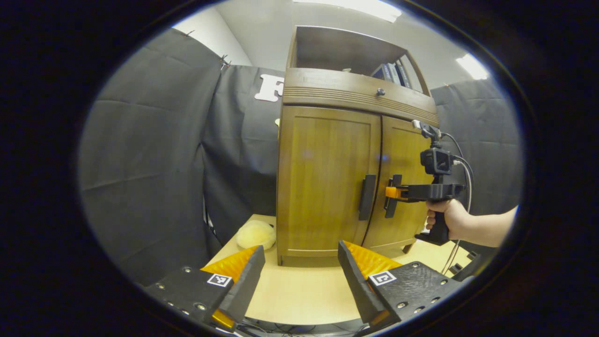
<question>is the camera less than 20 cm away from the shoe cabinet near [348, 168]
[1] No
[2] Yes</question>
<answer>1</answer>
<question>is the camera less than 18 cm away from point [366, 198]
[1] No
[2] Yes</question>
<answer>1</answer>
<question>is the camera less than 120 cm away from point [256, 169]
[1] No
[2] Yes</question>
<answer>2</answer>
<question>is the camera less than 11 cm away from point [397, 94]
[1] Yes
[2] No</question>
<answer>2</answer>
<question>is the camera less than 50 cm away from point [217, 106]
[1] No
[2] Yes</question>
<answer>1</answer>
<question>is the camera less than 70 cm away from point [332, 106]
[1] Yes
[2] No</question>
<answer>1</answer>
